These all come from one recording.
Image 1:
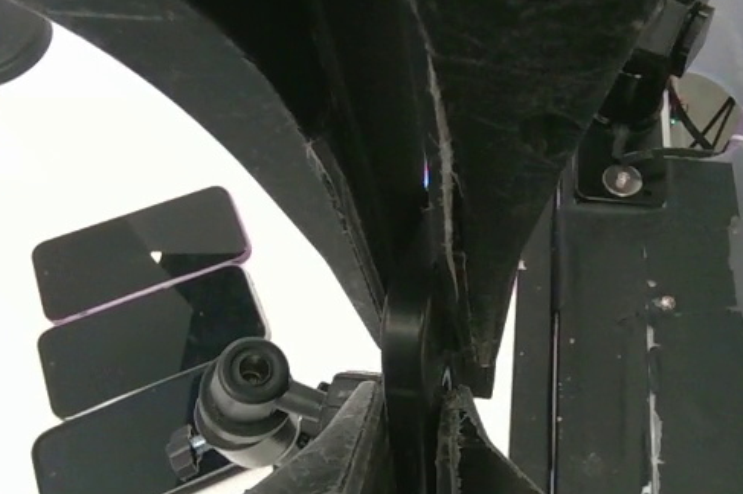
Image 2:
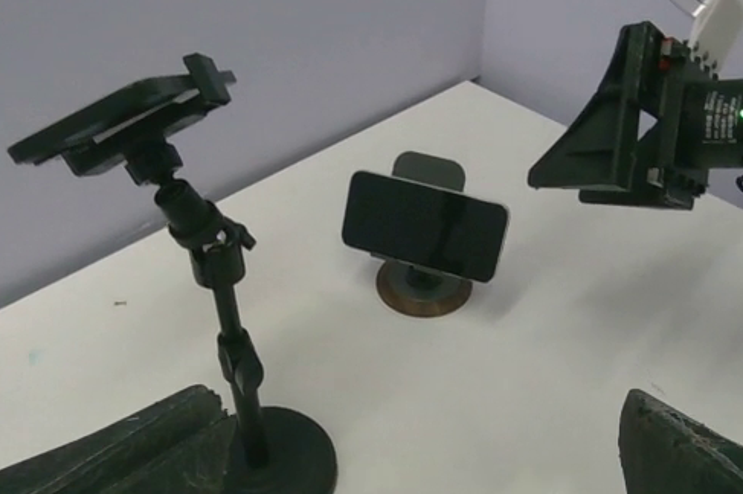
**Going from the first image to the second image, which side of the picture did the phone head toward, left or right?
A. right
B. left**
A

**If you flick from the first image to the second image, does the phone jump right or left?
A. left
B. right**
B

